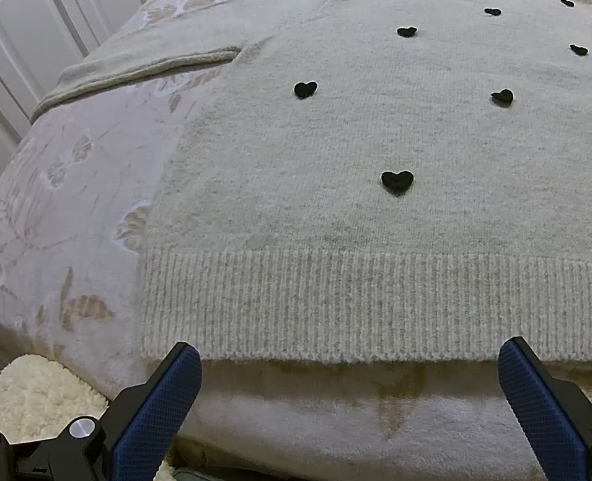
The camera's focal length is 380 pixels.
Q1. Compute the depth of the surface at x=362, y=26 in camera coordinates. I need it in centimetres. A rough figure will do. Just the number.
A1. 36

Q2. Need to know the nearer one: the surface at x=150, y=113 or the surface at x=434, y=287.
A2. surface at x=434, y=287

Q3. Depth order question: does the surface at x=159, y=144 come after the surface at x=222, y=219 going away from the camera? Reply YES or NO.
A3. YES

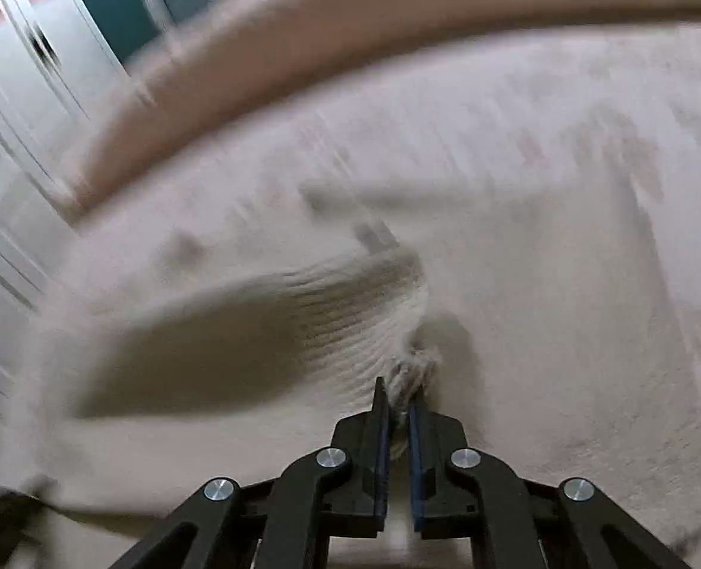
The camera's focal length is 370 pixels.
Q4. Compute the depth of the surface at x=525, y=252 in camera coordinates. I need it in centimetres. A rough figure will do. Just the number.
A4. 18

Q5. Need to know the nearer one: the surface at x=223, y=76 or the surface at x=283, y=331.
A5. surface at x=283, y=331

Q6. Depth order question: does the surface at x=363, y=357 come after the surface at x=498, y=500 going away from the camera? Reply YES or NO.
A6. YES

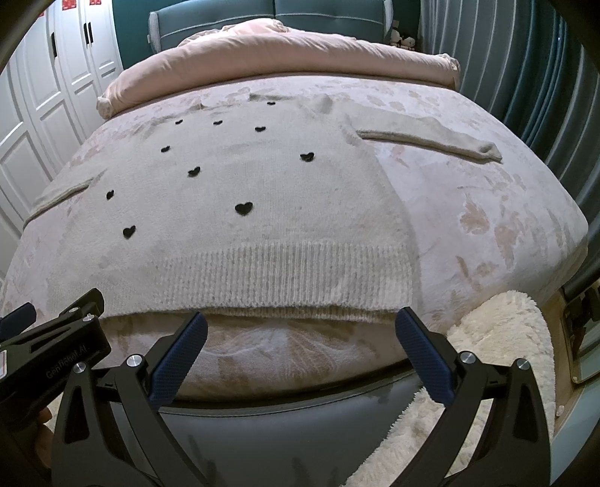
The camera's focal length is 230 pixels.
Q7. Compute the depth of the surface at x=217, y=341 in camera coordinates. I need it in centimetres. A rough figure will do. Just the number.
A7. 17

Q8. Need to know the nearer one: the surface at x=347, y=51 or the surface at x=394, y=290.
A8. surface at x=394, y=290

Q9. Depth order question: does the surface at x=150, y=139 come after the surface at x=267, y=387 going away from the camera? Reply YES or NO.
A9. YES

